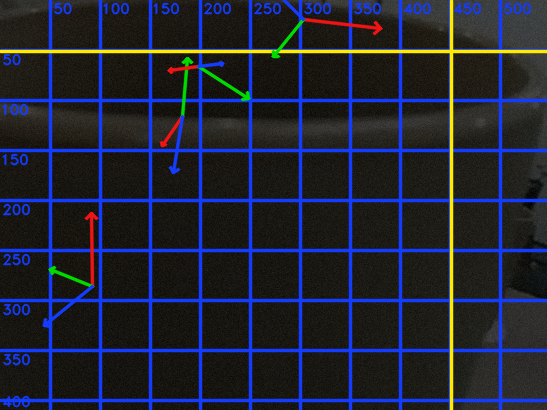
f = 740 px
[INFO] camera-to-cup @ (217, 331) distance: 0.06 meters
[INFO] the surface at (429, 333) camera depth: 0.07 meters
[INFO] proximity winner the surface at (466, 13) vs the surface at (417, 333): The surface at (417, 333)
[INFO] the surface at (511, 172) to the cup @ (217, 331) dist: 0.03 meters
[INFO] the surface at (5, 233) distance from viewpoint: 0.06 meters
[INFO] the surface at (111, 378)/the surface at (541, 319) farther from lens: The surface at (541, 319)
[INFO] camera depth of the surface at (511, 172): 0.07 meters
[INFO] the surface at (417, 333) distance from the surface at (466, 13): 3.52 meters
